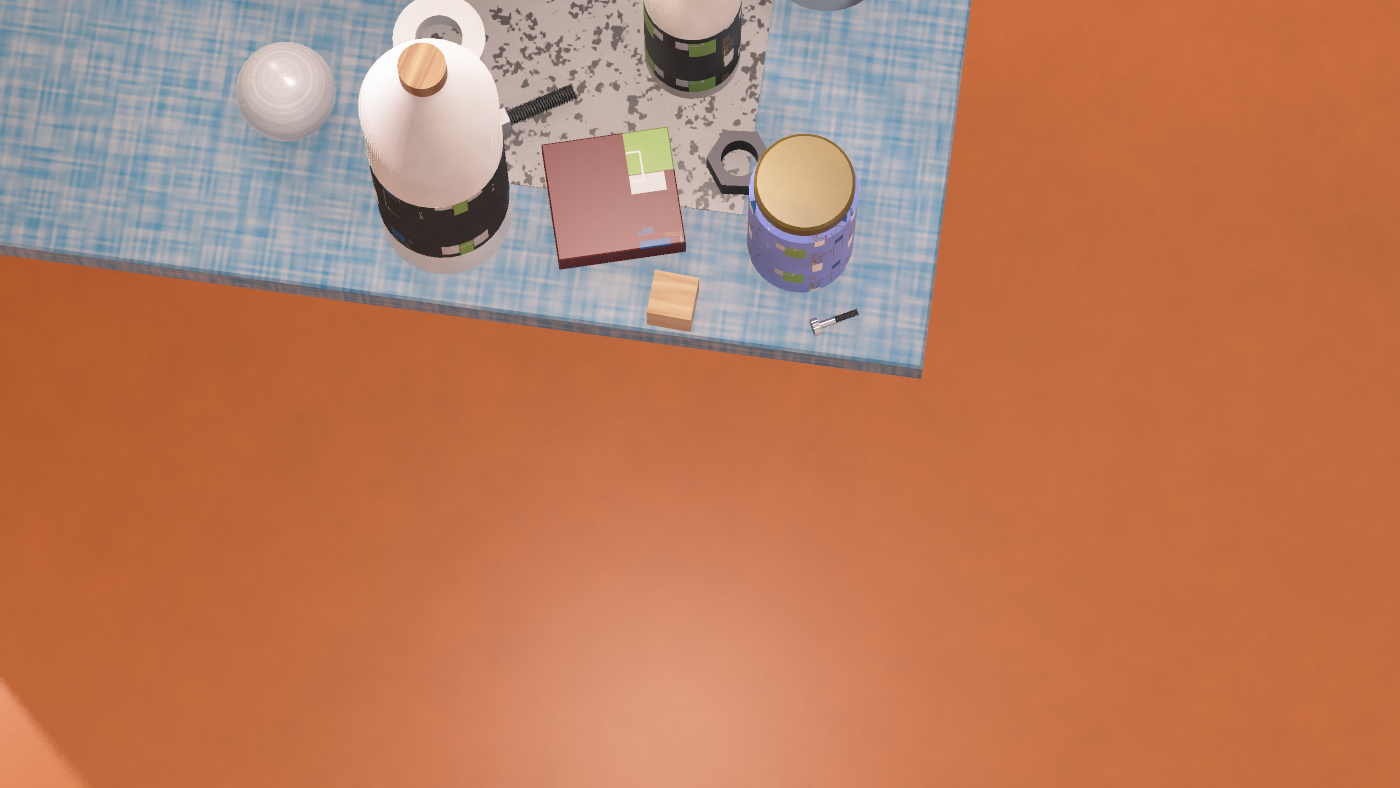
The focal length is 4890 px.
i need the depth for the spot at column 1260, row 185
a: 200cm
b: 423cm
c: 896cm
b
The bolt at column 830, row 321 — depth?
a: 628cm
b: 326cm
b
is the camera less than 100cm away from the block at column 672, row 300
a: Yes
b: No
b
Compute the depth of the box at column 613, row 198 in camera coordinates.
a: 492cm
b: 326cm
b
